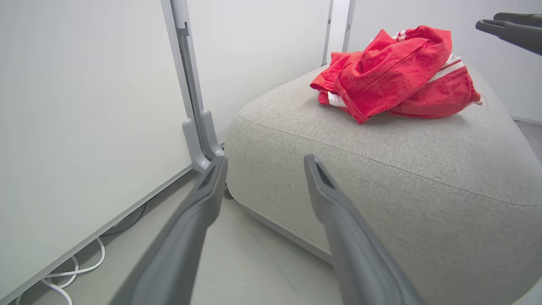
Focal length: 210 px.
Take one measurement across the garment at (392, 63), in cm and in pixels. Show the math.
Actual span: about 12.7 cm
Edge pixels: (389, 36), (398, 114)
Apparent span = sqrt((398 - 389)^2 + (114 - 36)^2) = 79 px
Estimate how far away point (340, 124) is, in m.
0.353
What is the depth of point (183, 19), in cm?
54.0
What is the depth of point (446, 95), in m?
0.307
